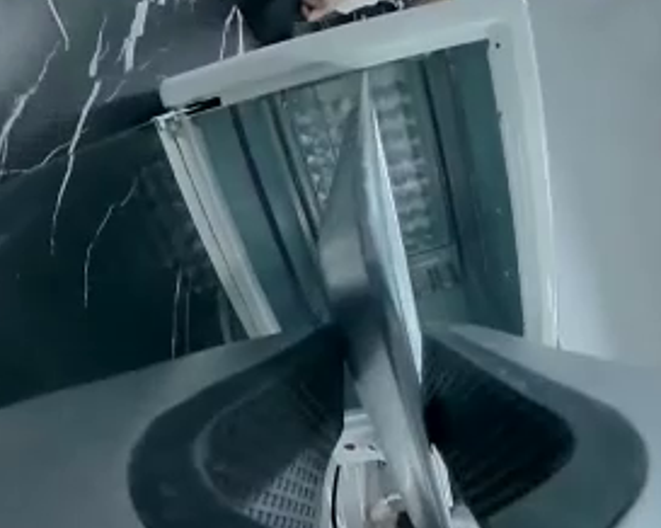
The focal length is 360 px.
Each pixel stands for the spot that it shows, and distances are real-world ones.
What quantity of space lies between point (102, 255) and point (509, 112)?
257mm

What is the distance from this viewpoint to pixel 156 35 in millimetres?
243

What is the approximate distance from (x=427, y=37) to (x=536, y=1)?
159.40 inches

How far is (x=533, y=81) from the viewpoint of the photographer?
7.54 inches

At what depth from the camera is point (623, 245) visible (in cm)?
290.8

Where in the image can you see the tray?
[376, 243]

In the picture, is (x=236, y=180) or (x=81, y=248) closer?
(x=81, y=248)

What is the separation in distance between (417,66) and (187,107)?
0.979ft

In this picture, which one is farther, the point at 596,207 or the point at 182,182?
the point at 596,207

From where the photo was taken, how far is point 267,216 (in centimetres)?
32.6

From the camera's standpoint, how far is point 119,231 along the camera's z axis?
0.196m

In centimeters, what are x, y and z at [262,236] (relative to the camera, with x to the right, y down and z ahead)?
(-5.9, -2.3, 32.0)

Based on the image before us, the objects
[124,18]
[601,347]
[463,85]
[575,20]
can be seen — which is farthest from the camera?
[601,347]

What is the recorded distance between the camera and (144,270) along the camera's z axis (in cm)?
21.2

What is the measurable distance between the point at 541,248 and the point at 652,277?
388.5cm

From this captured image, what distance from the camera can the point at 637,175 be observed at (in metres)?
2.669

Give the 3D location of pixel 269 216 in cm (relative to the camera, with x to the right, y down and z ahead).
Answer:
(-5.4, -4.1, 32.6)

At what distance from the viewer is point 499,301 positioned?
355 mm
